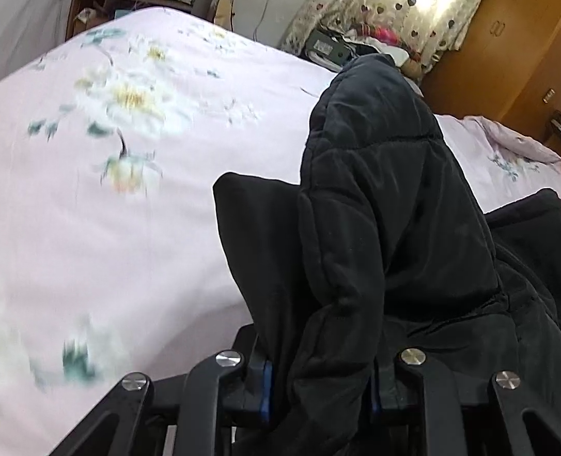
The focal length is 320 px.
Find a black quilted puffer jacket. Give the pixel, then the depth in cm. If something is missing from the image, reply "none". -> (391, 230), 9 cm
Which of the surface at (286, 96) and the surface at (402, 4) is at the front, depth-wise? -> surface at (286, 96)
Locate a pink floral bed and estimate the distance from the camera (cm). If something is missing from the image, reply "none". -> (65, 189), 27 cm
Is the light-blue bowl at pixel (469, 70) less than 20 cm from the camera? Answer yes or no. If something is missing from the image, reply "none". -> none
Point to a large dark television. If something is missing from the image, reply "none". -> none
